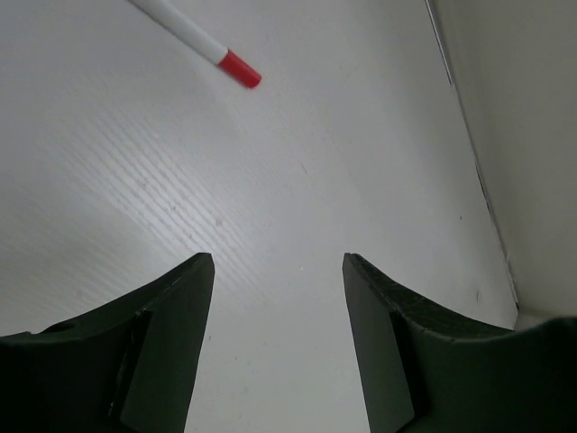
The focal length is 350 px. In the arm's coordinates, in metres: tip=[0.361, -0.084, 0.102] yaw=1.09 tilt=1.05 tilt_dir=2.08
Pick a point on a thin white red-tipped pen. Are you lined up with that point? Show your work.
Thin white red-tipped pen: pixel (239, 65)
Going straight down, the gripper lands at: (176, 240)
Gap right in the picture ~ 0.040 m
Gap up in the picture ~ 0.111 m
Picture right, in the arm's axes = (cos(yaw), sin(yaw)) = (cos(1.09), sin(1.09)) = (0.462, 0.887)
Picture up, in the arm's axes = (-sin(yaw), cos(yaw)) = (-0.887, 0.462)
Move = gap right * picture right + gap up * picture up = 0.040 * (0.462, 0.887) + 0.111 * (-0.887, 0.462) = (-0.080, 0.087) m
Goal = tip + move = (0.361, -0.084) + (-0.080, 0.087) = (0.281, 0.003) m
Distance to move = sqrt((-0.080)**2 + 0.087**2) = 0.118 m
Lined up (within 0.02 m)? 0.118 >= 0.02, so no
